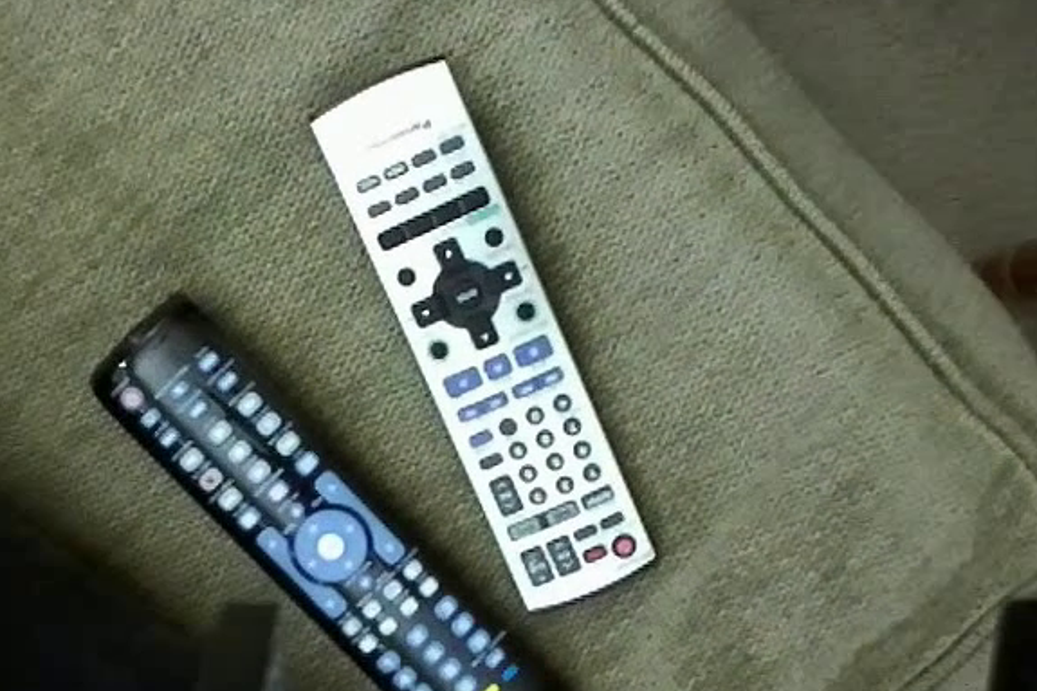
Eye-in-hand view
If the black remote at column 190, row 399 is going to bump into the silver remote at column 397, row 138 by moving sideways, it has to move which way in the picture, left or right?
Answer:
right
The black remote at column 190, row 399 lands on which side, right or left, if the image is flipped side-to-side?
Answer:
right
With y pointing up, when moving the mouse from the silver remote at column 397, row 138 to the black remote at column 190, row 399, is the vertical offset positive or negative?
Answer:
negative
